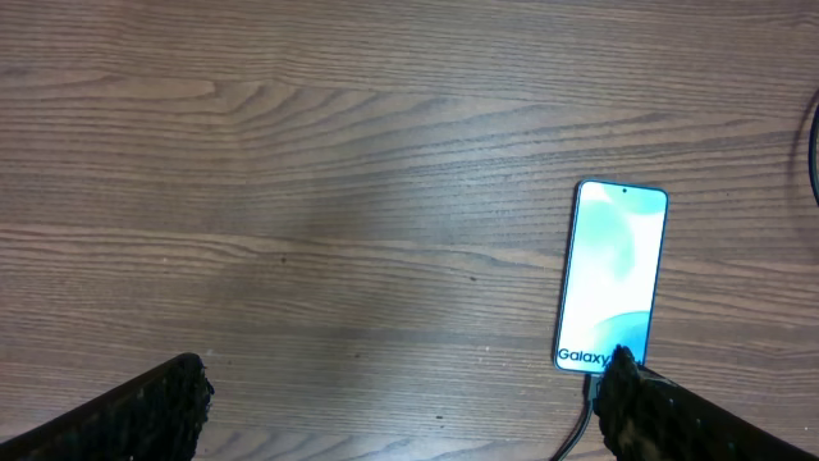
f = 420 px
1. how far ahead of the gripper tips is the phone at x=621, y=210 along its axis
Report lengths in centimeters.
24.1cm
2. In order to align with the phone at x=621, y=210, should the arm translate left or right?
right
